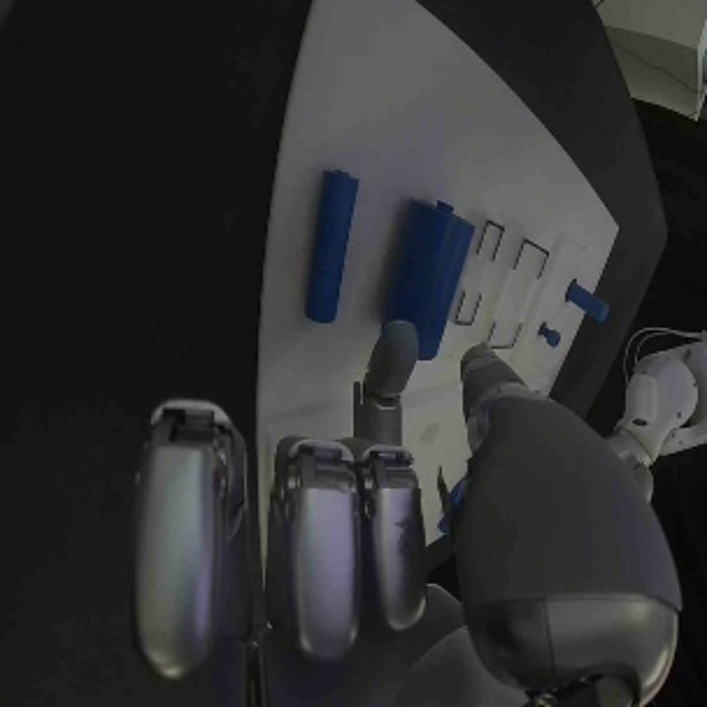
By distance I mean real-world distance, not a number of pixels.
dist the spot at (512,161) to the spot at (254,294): 16.4 centimetres
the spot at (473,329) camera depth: 19.6 centimetres
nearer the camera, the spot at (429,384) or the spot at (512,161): The spot at (512,161)
